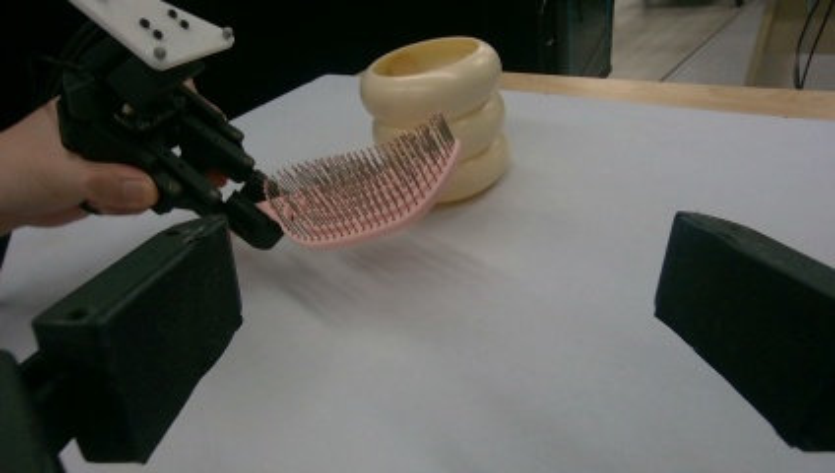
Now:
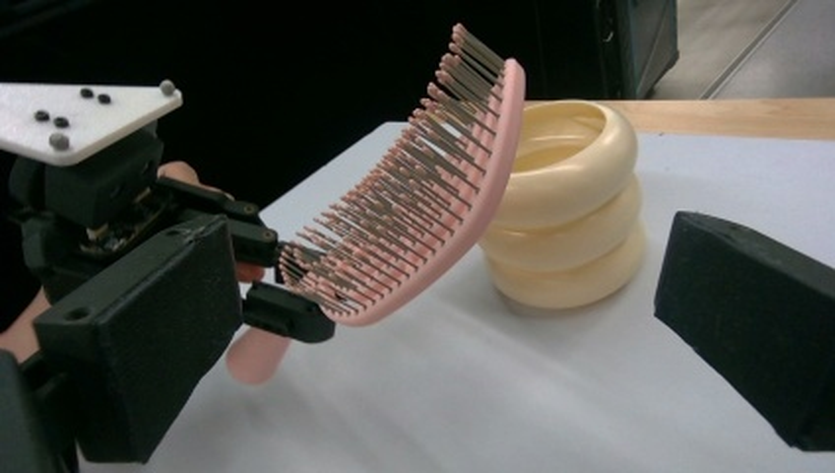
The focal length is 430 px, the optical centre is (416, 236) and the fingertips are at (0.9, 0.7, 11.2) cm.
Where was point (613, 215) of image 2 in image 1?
[479, 123]
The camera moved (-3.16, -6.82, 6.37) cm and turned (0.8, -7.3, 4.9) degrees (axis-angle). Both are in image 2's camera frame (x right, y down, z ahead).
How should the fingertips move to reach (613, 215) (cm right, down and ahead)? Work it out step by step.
Same point in image 1: (479, 123)
Lens distortion: small
With the camera's turn undone = (479, 123) rotated by (-0.8, 7.3, -4.9) degrees = (526, 119)
Parallax in y = 119 - 215 = -96 px
Pixels from centre = 119 - 236 = -117 px
Depth = (focal length · move down - pixels from centre · move ahead) / parallax = (430 · (-6.82) - (-117) · 6.37) / (-96) = (-2932.6 - (-745.29)) / (-96) = -2187.31 / (-96) = 22.8 cm
Right of the camera = (x - centre x) · depth / focal length = (613 - 416) · 22.8 / 430 = 10.4 cm
Down from the camera = (y - centre y) · depth / focal length = (215 - 236) · 22.8 / 430 = -1.1 cm
Offset = (right, down, depth) - fingertips = (10.4, -1.1, 22.8) - (0.9, 0.7, 11.2) = (9.5, -1.8, 11.6) cm
Is that point where the fingertips would close? no
